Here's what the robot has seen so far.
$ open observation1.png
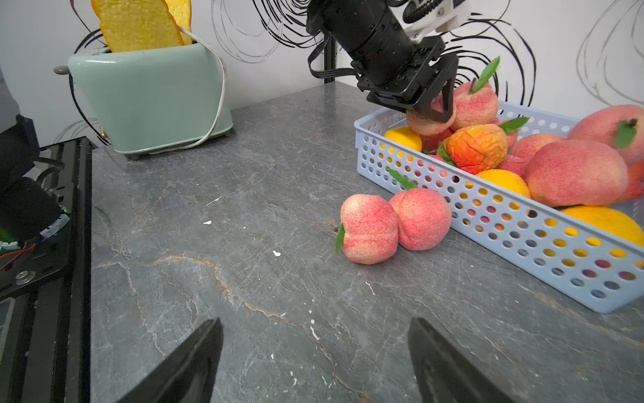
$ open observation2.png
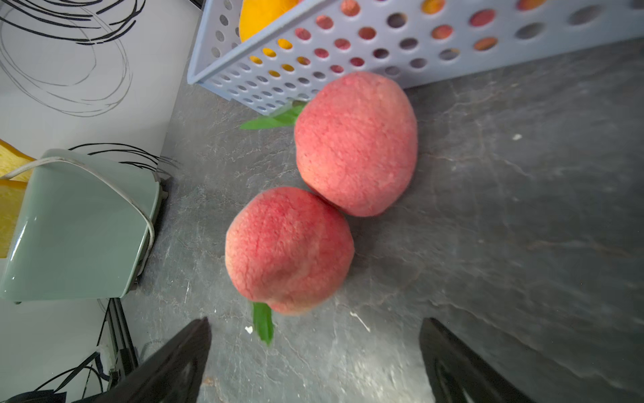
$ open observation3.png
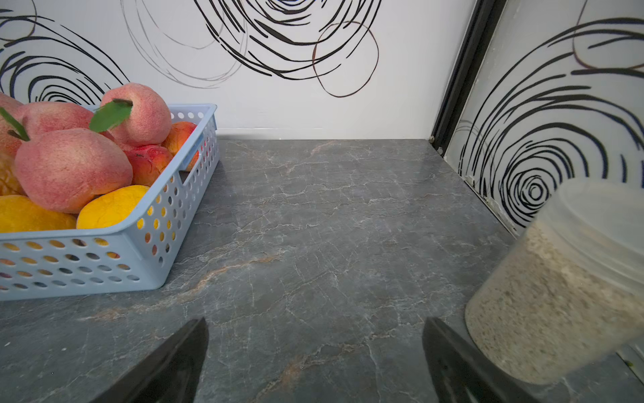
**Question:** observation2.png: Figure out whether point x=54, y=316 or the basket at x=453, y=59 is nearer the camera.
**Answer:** The basket at x=453, y=59.

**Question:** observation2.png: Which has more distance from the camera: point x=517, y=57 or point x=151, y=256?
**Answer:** Point x=151, y=256.

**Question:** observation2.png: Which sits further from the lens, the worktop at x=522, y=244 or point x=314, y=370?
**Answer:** Point x=314, y=370.

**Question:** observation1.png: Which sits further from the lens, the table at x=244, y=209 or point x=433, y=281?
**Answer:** The table at x=244, y=209.

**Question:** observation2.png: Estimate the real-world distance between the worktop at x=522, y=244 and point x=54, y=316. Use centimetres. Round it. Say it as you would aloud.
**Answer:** Eighty-two centimetres.

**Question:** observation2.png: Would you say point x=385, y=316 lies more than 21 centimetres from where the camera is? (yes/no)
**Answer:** No.

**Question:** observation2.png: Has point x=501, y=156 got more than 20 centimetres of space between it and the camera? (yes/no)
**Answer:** No.

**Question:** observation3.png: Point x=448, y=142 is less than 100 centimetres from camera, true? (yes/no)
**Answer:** Yes.

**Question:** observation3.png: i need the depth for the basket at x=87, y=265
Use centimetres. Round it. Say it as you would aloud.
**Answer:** Eighteen centimetres.

